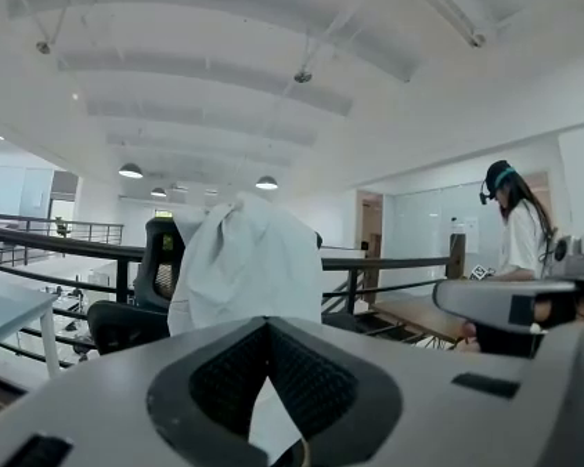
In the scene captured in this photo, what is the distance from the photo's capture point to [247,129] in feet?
14.628

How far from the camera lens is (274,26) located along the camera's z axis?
1811 mm

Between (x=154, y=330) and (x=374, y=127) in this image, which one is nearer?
(x=154, y=330)

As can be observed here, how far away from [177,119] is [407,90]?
14.848ft

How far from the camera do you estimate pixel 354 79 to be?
2835 millimetres

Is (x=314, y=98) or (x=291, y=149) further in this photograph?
(x=291, y=149)

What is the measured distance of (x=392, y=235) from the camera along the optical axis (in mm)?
5064

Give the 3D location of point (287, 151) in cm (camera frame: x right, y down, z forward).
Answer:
(-10.6, -230.8, 557.5)

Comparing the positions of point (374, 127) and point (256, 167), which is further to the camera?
point (256, 167)

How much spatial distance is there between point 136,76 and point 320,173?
4.426m

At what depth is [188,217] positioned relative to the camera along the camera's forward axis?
0.245 meters

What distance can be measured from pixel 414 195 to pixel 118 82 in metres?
6.636

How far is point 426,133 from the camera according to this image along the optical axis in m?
2.503

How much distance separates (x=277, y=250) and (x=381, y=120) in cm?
388.3

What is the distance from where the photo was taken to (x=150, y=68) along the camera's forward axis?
7.652ft

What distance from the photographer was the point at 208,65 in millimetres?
2575

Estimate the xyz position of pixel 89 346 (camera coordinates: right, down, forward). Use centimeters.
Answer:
(-111.5, 68.3, 79.5)
